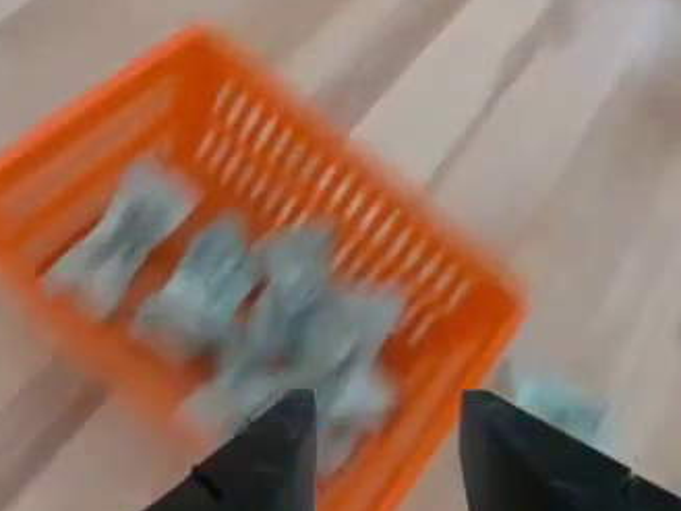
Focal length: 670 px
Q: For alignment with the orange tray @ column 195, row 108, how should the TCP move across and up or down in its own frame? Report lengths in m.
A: Left by 0.058 meters; up by 0.036 meters.
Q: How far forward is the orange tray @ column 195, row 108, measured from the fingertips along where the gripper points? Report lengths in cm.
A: 16.9 centimeters.
